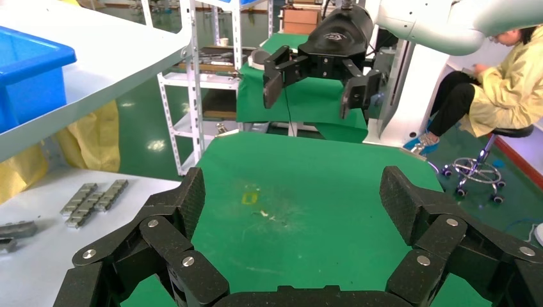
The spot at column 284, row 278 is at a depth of 447 mm.
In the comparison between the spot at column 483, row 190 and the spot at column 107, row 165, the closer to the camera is the spot at column 107, row 165.
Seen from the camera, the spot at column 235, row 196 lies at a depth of 606 mm.
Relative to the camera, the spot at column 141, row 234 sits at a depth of 106 mm.
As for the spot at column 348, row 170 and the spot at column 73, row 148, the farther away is the spot at column 73, row 148.
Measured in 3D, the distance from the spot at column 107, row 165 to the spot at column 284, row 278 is 699 mm.
